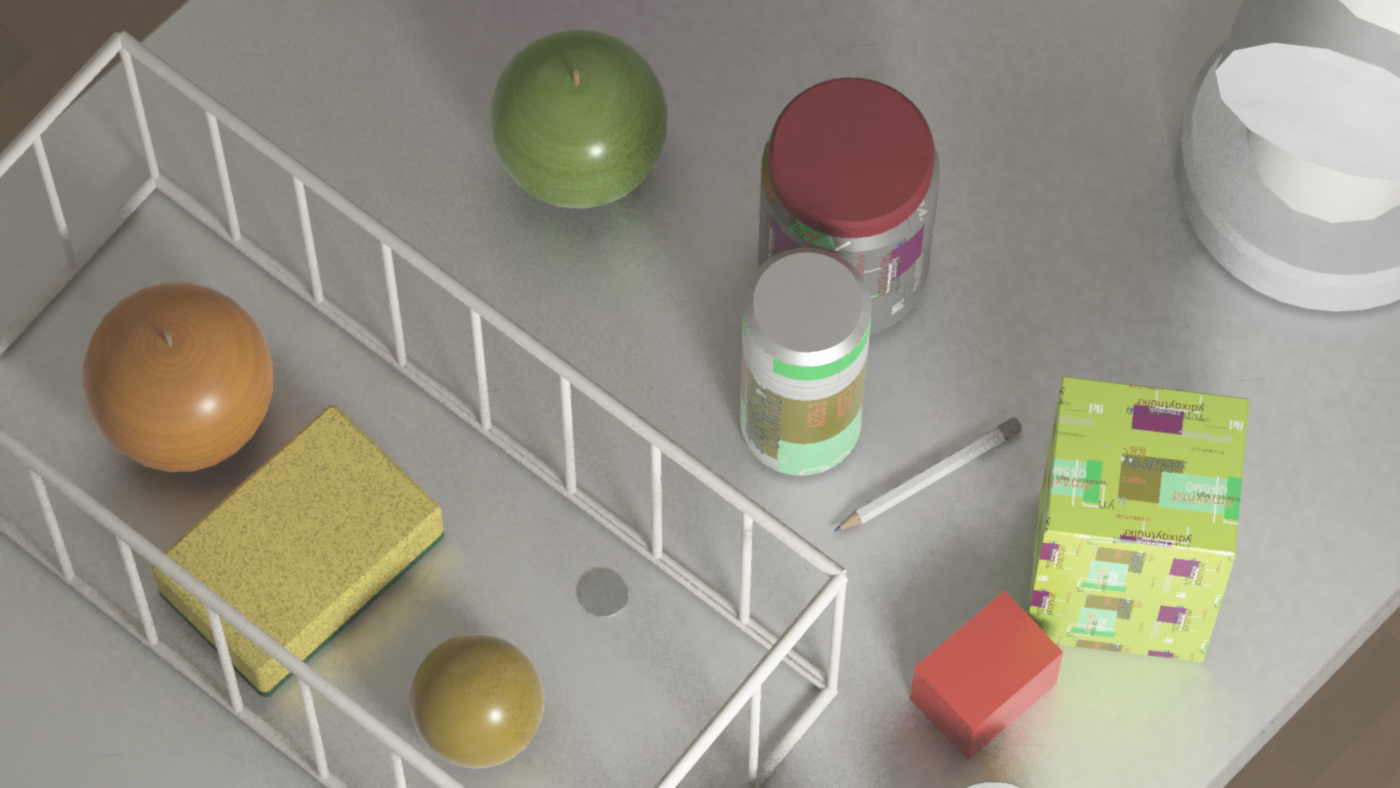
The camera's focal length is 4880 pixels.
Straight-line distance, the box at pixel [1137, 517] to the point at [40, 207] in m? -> ~0.53 metres
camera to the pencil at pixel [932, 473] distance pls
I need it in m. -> ~2.12 metres
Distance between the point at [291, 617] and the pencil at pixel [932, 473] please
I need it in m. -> ~0.29 metres
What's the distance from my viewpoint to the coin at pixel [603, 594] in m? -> ~2.10 metres
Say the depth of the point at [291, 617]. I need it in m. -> ~2.06 metres
